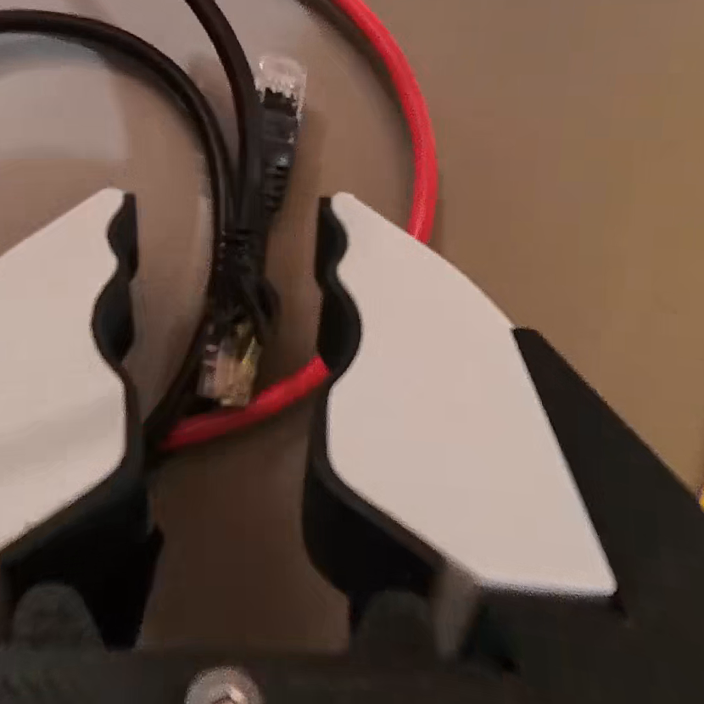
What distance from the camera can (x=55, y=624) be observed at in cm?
6.0

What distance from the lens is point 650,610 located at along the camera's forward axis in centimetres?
7.2

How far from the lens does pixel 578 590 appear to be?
0.238 ft

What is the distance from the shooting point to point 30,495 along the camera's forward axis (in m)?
0.07

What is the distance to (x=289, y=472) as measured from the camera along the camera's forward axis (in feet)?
0.56

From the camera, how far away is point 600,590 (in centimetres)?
7.3

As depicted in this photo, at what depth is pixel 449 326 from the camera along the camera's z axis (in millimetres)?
99
